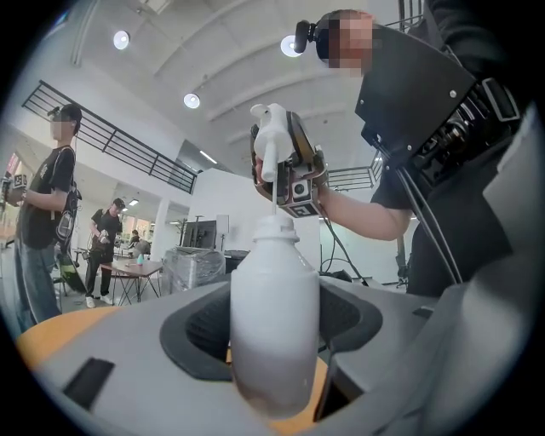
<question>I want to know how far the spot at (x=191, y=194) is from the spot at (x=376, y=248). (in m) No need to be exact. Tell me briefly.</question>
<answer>Straight line: 9.8 metres.</answer>
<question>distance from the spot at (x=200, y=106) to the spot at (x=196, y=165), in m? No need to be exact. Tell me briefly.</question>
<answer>Close to 3.8 metres.</answer>
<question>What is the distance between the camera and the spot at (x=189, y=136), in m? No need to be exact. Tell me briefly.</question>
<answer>5.4 metres, roughly.</answer>
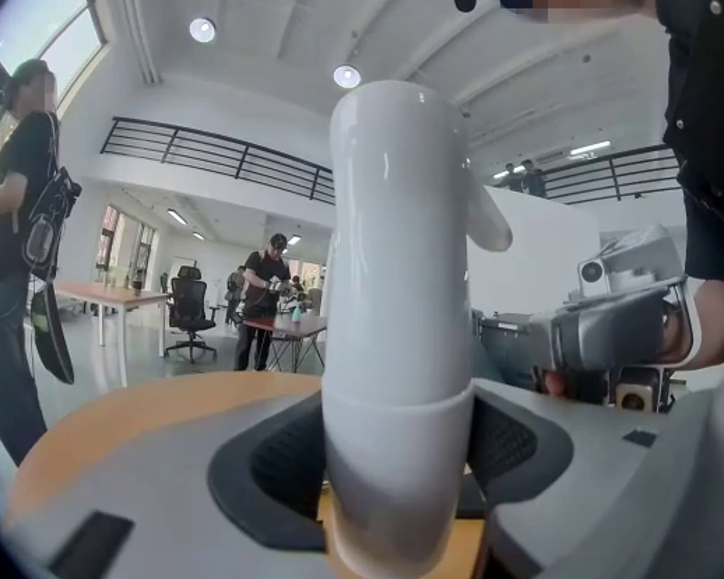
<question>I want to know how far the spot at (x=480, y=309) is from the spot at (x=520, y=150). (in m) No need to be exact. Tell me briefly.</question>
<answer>Straight line: 8.1 metres.</answer>
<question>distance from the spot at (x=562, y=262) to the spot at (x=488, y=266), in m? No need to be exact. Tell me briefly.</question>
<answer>Close to 1.2 metres.</answer>
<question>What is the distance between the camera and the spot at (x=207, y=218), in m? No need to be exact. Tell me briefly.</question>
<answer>6.6 metres, roughly.</answer>
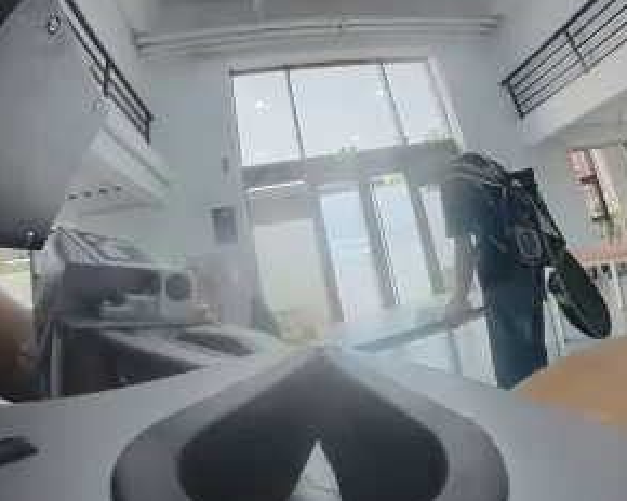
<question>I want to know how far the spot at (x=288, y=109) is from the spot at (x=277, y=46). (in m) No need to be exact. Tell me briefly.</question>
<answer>Straight line: 1.5 metres.</answer>
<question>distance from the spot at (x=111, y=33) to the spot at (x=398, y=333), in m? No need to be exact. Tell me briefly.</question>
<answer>Close to 5.8 metres.</answer>
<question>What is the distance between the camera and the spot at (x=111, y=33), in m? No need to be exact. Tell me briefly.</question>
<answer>4.0 metres, roughly.</answer>
